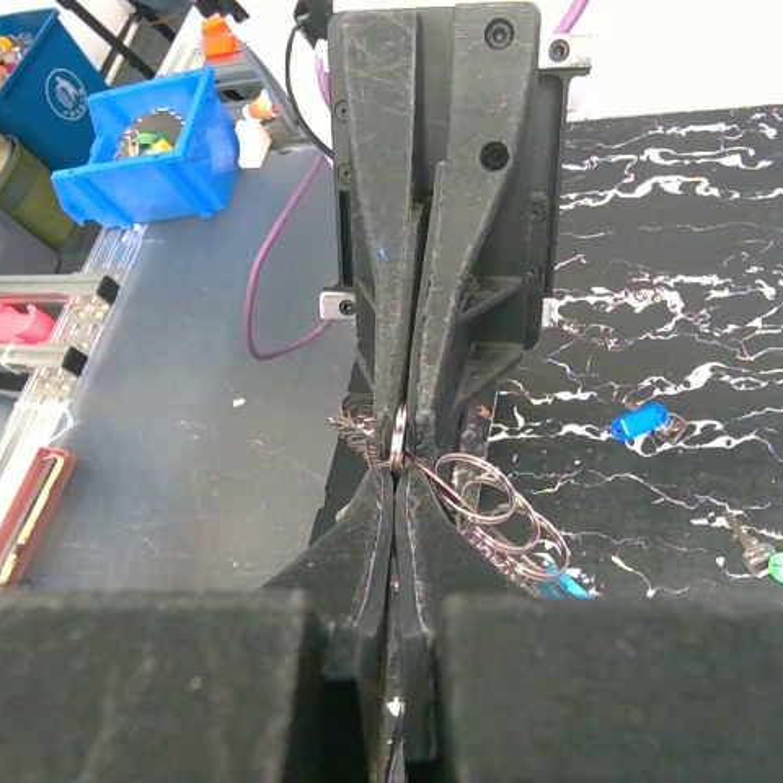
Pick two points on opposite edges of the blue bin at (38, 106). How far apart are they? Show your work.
True size ≈ 38.9 cm
Opposite edges: (7, 134), (69, 35)
Size in pixels = √((69 − 7)² + (134 − 35)²) = 117 px
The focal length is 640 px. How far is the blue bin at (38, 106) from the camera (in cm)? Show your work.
Distance from the camera = focal length × true size ÷ size in pixels = 640 × 38.9 ÷ 117 = 212.8 cm
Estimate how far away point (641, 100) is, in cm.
70.2
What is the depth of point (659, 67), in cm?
68.5
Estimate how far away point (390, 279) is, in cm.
15.8
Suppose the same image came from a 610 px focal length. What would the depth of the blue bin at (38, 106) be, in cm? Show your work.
Distance from the camera = focal length × true size ÷ size in pixels = 610 × 38.9 ÷ 117 = 202.8 cm
